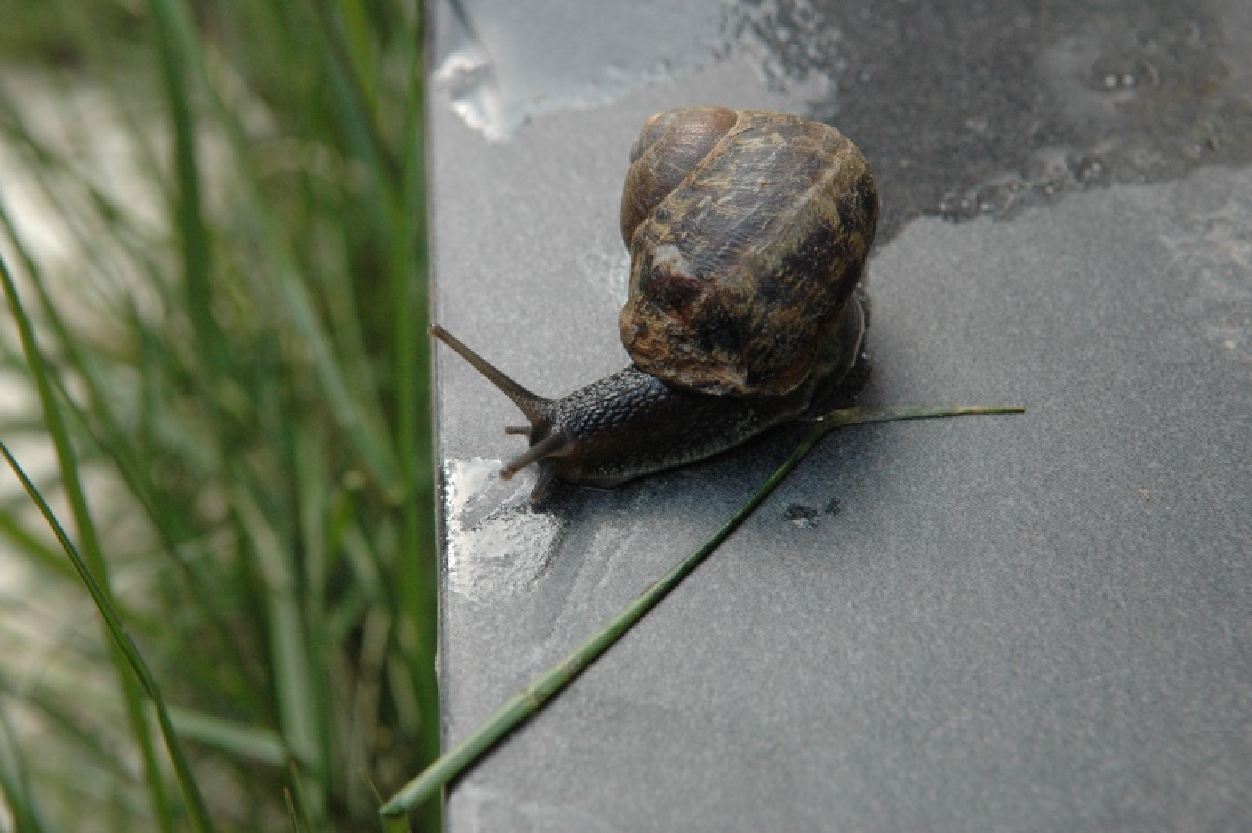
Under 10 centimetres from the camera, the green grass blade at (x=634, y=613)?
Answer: No.
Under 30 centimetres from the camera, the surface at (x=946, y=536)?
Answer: Yes.
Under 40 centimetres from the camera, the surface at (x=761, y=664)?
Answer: Yes.
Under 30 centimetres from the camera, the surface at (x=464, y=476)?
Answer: Yes.
